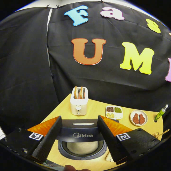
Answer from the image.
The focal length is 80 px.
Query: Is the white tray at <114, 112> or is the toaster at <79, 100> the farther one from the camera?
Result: the white tray
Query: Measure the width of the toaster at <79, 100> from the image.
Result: roughly 11.8 cm
